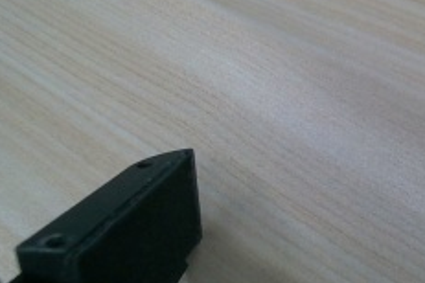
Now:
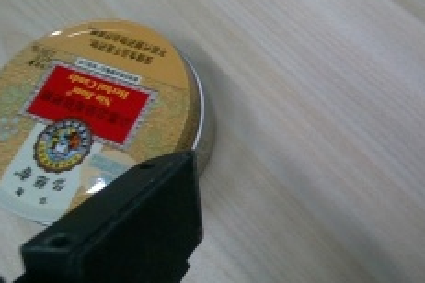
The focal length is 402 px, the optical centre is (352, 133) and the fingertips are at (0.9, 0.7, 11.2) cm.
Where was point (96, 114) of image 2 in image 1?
out of view
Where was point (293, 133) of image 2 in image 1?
[41, 162]
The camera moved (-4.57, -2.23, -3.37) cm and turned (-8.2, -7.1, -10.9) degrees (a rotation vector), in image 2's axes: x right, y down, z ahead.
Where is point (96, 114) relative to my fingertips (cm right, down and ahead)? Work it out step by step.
Match in image 1: out of view, so can't triangulate
Depth by eye ~ 12.5 cm
Right of the camera = (x - centre x) * depth / focal length = (96 - 352) * 12.5 / 402 = -8.0 cm
Down from the camera = (y - centre y) * depth / focal length = (114 - 133) * 12.5 / 402 = -0.6 cm
Offset = (right, down, depth) - fingertips = (-8.0, -0.6, 12.5) - (0.9, 0.7, 11.2) = (-8.9, -1.3, 1.3) cm
Between the fingers? no
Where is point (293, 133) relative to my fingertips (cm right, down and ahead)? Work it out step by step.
Match in image 1: (41, 162)
Lens distortion: small
With the camera's turn undone = (41, 162) rotated by (8.2, 7.1, 10.9) degrees = (117, 54)
Parallax in x = 117 - 293 = -176 px
Pixels from centre = 117 - 352 = -235 px
Depth = (focal length * move right - pixels from centre * move ahead) / parallax = (402 * (-4.57) - (-235) * (-3.37)) / (-176) = (-1837.14 - 791.95) / (-176) = -2629.09 / (-176) = 14.9 cm
Right of the camera = (x - centre x) * depth / focal length = (293 - 352) * 14.9 / 402 = -2.2 cm
Down from the camera = (y - centre y) * depth / focal length = (133 - 133) * 14.9 / 402 = 0.0 cm
Offset = (right, down, depth) - fingertips = (-2.2, 0.0, 14.9) - (0.9, 0.7, 11.2) = (-3.1, -0.7, 3.7) cm
Between the fingers? no
